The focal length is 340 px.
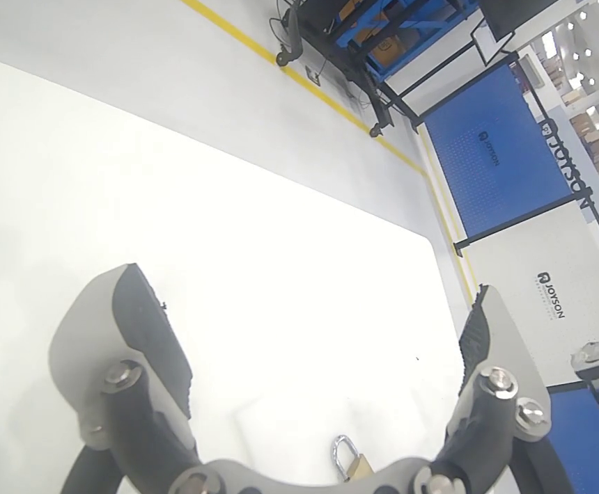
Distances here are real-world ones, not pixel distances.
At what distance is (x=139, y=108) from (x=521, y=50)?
3.695 m

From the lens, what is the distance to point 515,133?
3.055 meters

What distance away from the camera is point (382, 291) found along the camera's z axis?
57.5 centimetres

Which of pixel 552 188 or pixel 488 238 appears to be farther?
pixel 488 238

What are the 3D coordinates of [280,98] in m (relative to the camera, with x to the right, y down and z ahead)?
(-0.108, -0.857, 2.005)

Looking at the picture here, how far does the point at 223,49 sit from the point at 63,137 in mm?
1785

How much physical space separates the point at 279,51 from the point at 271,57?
15.7cm

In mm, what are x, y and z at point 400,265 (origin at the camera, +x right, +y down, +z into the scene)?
(208, 37, 669)

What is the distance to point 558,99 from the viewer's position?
293.4 cm

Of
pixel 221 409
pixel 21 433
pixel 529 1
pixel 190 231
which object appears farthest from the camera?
pixel 529 1

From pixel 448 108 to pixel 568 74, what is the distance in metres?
1.596

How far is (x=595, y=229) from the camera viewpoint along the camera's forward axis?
251.4 centimetres

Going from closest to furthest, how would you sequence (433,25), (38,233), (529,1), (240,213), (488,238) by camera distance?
(38,233), (240,213), (529,1), (433,25), (488,238)

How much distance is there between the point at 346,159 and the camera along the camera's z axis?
228.9cm

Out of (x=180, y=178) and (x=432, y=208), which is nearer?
(x=180, y=178)

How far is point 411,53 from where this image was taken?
2.936 m

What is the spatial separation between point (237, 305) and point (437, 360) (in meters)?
0.478

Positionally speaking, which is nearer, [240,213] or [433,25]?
[240,213]

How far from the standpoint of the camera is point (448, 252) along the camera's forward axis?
3.077 m

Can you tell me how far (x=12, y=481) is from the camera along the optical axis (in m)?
0.187

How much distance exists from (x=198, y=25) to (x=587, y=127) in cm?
369.4

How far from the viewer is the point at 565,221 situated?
2.638 meters

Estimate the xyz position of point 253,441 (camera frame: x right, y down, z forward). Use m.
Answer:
(-0.044, 0.182, 0.300)
